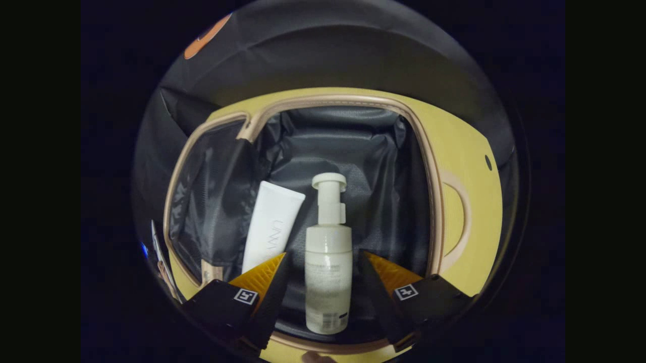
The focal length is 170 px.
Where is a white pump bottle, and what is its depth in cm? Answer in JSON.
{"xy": [328, 237], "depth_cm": 12.9}
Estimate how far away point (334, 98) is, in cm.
19.6
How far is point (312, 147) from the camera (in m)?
0.243
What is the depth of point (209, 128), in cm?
23.6
